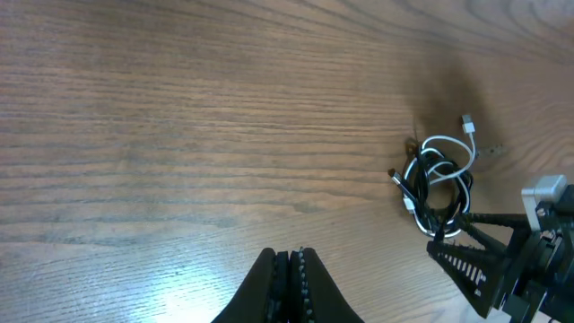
please estimate depth for the surface at x=449, y=70
Answer:
402mm
please estimate depth for the surface at x=386, y=36
Answer:
348mm
please estimate depth for the surface at x=47, y=96
Answer:
210mm
please estimate depth for the surface at x=103, y=303
Answer:
232mm
please estimate depth for the surface at x=277, y=304
Answer:
73mm
please estimate depth for the surface at x=543, y=140
Answer:
523mm
